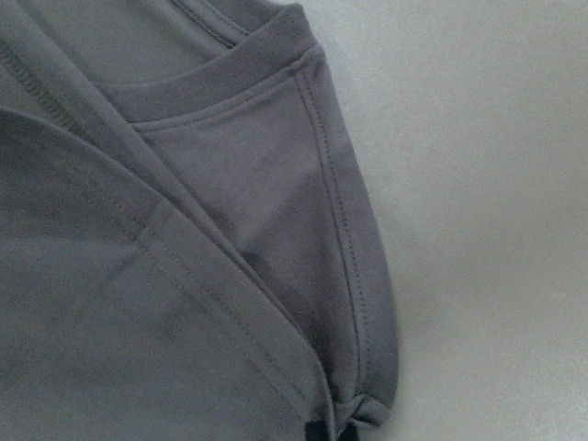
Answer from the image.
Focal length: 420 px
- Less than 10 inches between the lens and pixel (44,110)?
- Yep
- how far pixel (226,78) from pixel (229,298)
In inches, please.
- About 3.5 inches
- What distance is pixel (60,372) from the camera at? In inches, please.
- About 6.7 inches
